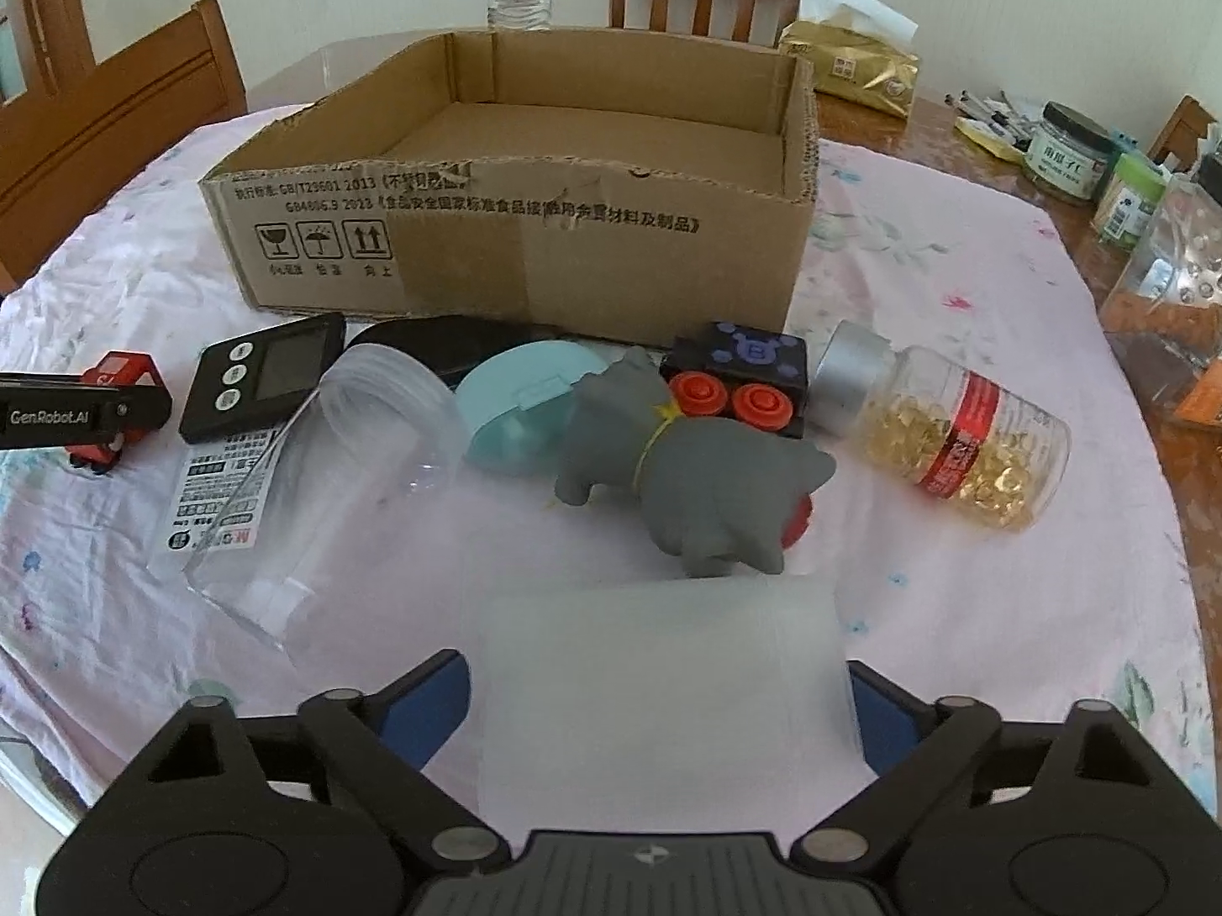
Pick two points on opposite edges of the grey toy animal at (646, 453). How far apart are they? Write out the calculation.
Actual span ≈ 7.1 cm
Endpoints: (566, 411), (790, 530)
Span in the image = √((790 − 566)² + (530 − 411)²) = 254 px
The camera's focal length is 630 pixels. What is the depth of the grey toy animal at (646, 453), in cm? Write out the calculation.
Depth = focal length × actual span / span in the image = 630 × 7.1 / 254 = 17.6 cm
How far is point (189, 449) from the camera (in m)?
0.193
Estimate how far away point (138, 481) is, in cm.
19.3
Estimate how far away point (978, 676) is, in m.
0.176
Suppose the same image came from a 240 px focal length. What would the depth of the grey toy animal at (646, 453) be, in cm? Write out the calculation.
Depth = focal length × actual span / span in the image = 240 × 7.1 / 254 = 6.7 cm
